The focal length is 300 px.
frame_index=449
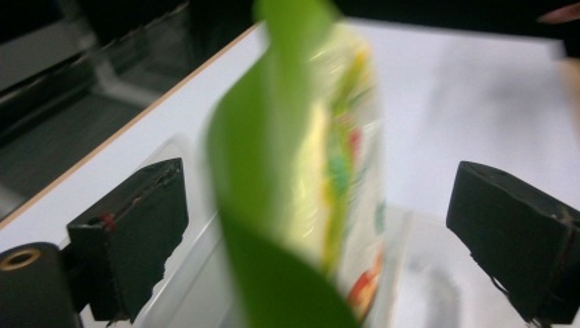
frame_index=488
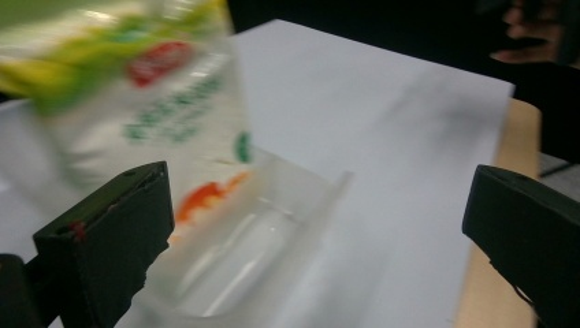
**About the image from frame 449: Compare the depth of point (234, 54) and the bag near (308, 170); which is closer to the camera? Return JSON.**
{"value": "bag near (308, 170)"}

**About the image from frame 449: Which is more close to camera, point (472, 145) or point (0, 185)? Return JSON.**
{"value": "point (472, 145)"}

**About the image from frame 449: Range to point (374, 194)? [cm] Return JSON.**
{"value_cm": 16.1}

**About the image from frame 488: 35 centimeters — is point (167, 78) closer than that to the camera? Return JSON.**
{"value": true}

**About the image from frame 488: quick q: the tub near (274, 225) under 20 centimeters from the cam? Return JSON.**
{"value": false}

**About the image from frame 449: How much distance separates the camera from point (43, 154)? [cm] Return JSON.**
{"value_cm": 135.2}

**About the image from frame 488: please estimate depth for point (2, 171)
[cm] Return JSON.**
{"value_cm": 21.2}

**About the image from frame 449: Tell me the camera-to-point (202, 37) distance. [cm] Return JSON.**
{"value_cm": 152.6}

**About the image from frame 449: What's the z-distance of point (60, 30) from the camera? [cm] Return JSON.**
{"value_cm": 139.7}

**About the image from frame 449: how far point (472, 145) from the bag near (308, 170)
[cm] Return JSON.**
{"value_cm": 31.7}

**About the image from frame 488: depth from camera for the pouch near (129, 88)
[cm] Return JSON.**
{"value_cm": 13.7}

